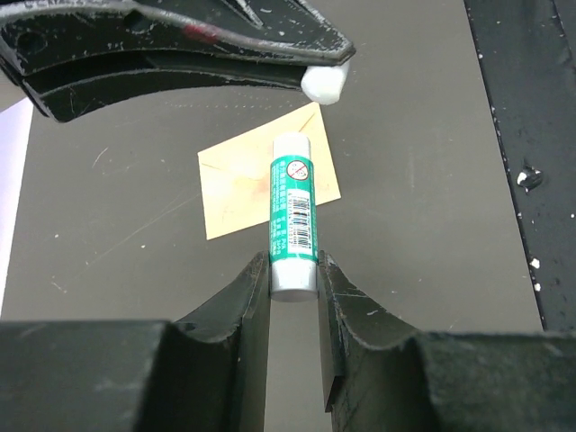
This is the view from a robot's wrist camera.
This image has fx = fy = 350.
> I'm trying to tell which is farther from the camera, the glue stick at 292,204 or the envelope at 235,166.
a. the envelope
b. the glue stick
a.
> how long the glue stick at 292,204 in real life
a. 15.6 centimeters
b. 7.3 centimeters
b.
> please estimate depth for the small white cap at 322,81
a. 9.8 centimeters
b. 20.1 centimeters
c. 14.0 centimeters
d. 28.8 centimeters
c.
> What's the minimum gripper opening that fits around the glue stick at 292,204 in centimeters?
1.8 centimeters
